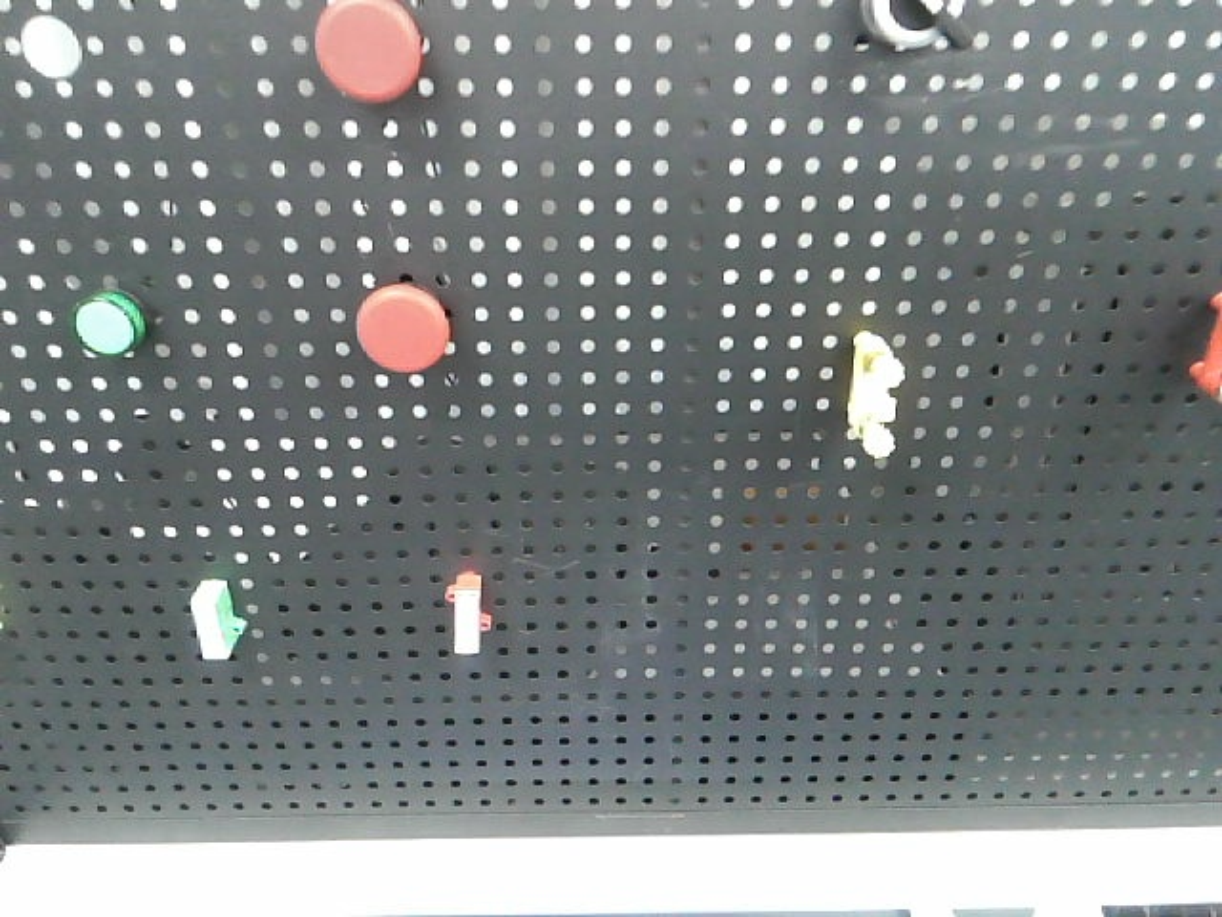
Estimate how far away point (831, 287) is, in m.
0.417
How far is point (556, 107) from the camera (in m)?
0.381
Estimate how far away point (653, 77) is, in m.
0.378
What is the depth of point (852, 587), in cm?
48.6
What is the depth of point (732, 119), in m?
0.386
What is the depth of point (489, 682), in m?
0.510
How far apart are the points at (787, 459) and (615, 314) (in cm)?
11.1
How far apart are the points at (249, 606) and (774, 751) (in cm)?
29.9
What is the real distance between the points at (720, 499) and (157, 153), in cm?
29.2
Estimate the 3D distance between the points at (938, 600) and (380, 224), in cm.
33.4
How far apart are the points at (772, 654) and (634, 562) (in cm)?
9.4
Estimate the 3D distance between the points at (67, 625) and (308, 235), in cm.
25.5
